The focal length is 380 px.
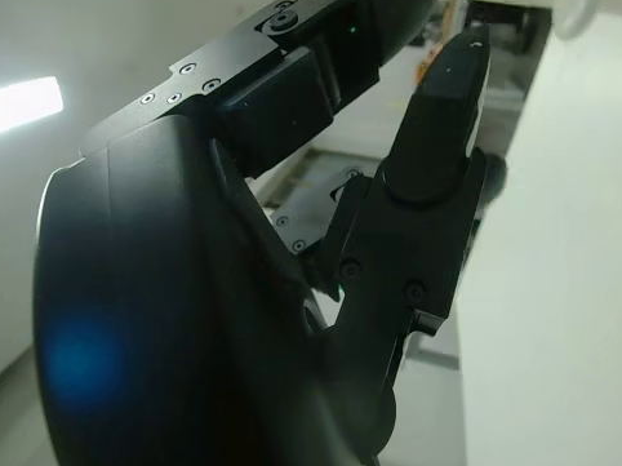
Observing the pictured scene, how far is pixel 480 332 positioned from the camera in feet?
2.148

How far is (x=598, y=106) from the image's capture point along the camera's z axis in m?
0.368

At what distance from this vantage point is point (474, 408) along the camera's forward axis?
62.4cm

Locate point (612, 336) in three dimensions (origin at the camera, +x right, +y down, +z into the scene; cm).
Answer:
(23.7, 8.1, 29.2)

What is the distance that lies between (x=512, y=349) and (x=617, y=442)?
238 mm

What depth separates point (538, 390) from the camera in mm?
407

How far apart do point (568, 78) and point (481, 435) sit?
0.510 meters

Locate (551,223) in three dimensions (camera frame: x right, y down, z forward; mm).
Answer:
(285, -11, 439)

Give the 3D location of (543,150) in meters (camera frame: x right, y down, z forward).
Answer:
(0.315, -0.111, 0.499)

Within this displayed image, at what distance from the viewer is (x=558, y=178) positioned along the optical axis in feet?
1.434

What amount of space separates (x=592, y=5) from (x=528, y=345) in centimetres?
43.3

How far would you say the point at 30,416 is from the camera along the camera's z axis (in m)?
2.145

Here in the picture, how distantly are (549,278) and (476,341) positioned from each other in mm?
291

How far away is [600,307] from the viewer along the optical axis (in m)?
0.314

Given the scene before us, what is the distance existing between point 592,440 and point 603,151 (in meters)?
0.252

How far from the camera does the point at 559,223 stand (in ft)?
1.374

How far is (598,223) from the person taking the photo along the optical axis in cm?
33.8
